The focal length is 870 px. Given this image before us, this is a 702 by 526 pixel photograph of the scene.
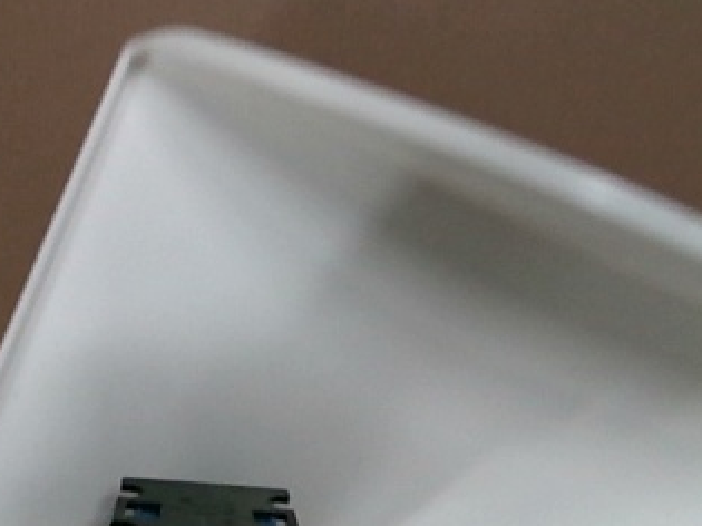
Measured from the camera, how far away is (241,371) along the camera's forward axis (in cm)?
23.1

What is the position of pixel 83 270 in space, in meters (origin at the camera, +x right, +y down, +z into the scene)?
(-0.072, 0.002, 0.227)

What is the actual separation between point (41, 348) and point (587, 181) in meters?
0.162

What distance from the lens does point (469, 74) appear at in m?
0.257

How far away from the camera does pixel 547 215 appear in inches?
9.77

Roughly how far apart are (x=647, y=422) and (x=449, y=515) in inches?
2.48

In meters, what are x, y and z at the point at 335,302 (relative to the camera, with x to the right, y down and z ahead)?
(-0.005, 0.011, 0.235)

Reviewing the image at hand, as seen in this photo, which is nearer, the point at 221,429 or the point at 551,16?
the point at 221,429

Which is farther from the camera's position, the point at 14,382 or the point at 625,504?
the point at 625,504

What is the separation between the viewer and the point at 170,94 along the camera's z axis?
231 millimetres

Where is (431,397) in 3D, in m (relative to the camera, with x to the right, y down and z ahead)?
(0.022, 0.038, 0.244)

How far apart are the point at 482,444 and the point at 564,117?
0.099m

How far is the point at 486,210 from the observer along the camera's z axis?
0.798 ft

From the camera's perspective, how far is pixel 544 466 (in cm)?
25.3

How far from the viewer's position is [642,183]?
271mm

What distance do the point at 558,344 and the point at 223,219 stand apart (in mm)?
100

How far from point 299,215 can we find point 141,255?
4.4cm

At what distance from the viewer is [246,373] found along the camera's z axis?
23.1 cm

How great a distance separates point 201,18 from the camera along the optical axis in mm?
239

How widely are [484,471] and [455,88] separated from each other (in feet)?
0.363
